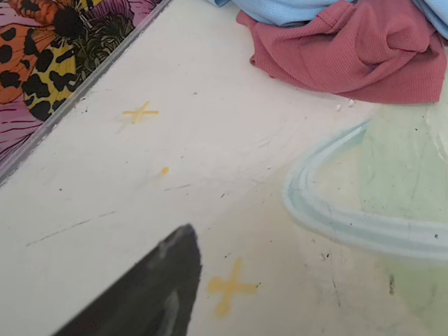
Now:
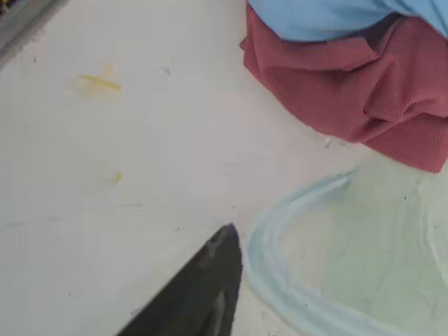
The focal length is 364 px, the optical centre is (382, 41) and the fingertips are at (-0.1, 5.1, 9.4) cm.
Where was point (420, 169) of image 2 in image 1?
[421, 103]
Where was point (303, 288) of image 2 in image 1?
[345, 211]
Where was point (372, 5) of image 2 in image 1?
out of view
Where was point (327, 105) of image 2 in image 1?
[327, 63]
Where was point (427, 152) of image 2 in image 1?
[422, 88]
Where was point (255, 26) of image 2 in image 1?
[260, 31]
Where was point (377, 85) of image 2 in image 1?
[359, 30]
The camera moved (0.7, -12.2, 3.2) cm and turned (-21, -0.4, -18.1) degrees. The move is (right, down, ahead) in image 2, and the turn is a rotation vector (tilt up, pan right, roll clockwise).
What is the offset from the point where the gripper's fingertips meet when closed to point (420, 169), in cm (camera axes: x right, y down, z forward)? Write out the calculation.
Same point in image 1: (421, 103)
Lens distortion: small
With the camera's turn undone = (421, 103) rotated by (21, 0.4, 18.1) degrees = (423, -20)
Disparity in y = -20 - 169 = -189 px
Pixels from centre = -20 - 41 = -61 px
Depth = (focal length * move down - pixels from centre * move ahead) / disparity = (364 * (-12.2) - (-61) * 3.2) / (-189) = (-4440.8 - (-195.2)) / (-189) = -4245.6 / (-189) = 22.5 cm
Right of the camera: about 2.4 cm
Down from the camera: about 7.3 cm
From the fingertips = (right, down, depth) - fingertips = (2.4, 7.3, 22.5) - (-0.1, 5.1, 9.4) = (2.5, 2.2, 13.1) cm
Between the fingers? no
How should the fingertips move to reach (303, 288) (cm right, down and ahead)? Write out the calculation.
Same point in image 1: (345, 211)
Lens distortion: small
With the camera's turn undone = (345, 211) rotated by (21, 0.4, 18.1) degrees = (324, 51)
Disparity in y = 51 - 288 = -237 px
Pixels from centre = 51 - 41 = 10 px
Depth = (focal length * move down - pixels from centre * move ahead) / disparity = (364 * (-12.2) - 10 * 3.2) / (-237) = (-4440.8 - 32) / (-237) = -4472.8 / (-237) = 18.9 cm
Right of the camera: about -4.1 cm
Down from the camera: about 12.0 cm
From the fingertips = (right, down, depth) - fingertips = (-4.1, 12.0, 18.9) - (-0.1, 5.1, 9.4) = (-4.0, 6.9, 9.5) cm
Between the fingers? no
